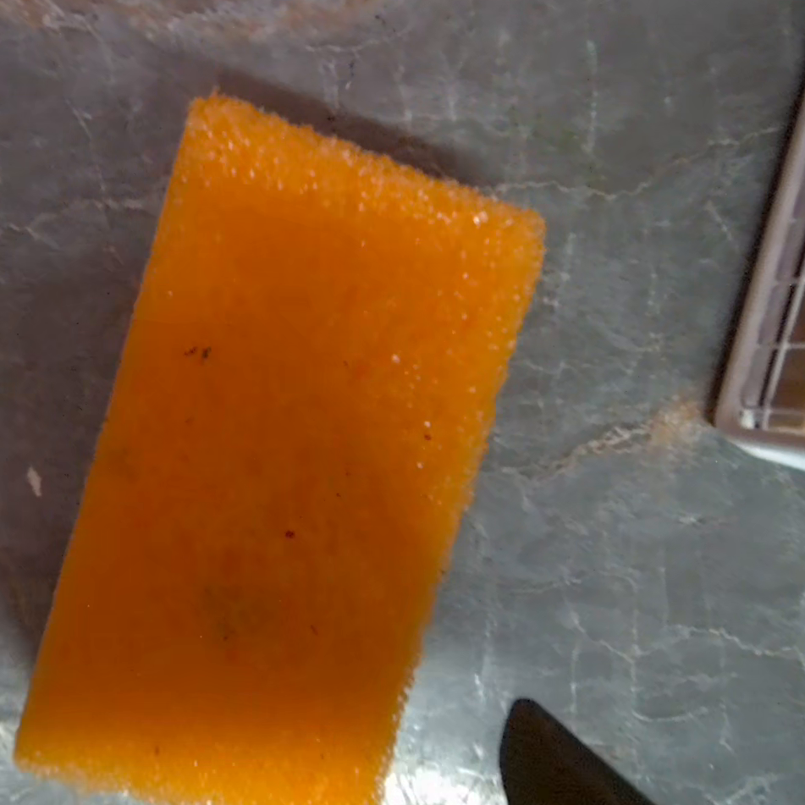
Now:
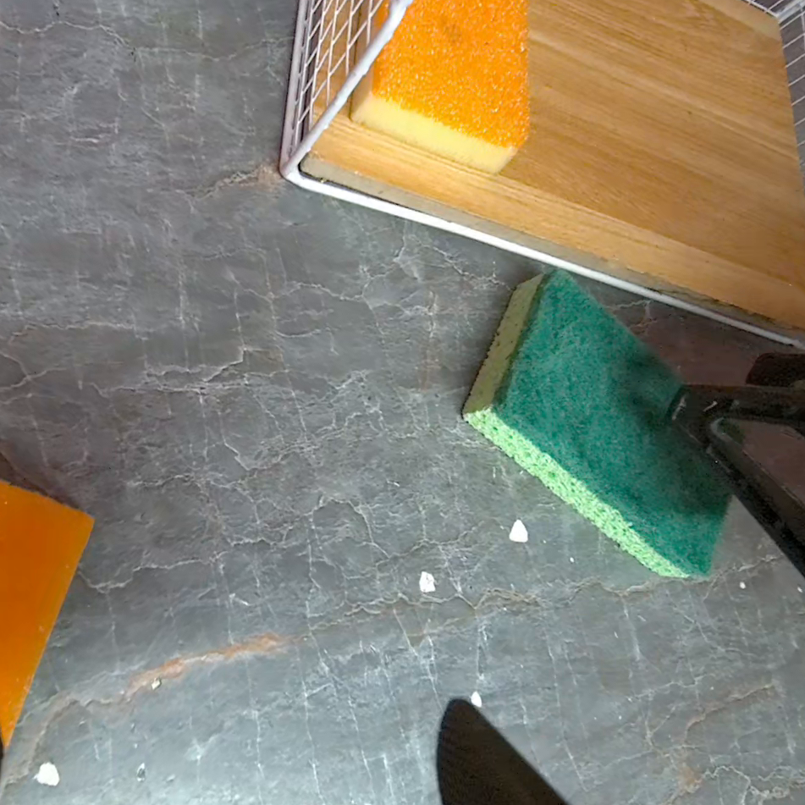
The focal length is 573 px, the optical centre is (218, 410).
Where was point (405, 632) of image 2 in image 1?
out of view
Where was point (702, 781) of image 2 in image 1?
out of view
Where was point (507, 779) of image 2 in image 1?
on the gripper
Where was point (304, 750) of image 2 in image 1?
out of view
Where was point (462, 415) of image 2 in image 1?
out of view
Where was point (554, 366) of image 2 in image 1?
out of view
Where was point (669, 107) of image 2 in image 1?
out of view
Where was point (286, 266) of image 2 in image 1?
[672, 599]
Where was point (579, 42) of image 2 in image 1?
out of view
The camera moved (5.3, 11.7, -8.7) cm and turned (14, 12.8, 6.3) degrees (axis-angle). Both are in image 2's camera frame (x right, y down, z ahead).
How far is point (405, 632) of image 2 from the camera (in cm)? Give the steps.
Match in image 1: out of view, so can't triangulate
Estimated depth: about 21.1 cm
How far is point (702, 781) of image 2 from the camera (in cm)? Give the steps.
Match in image 1: out of view, so can't triangulate
Estimated depth: about 23.7 cm
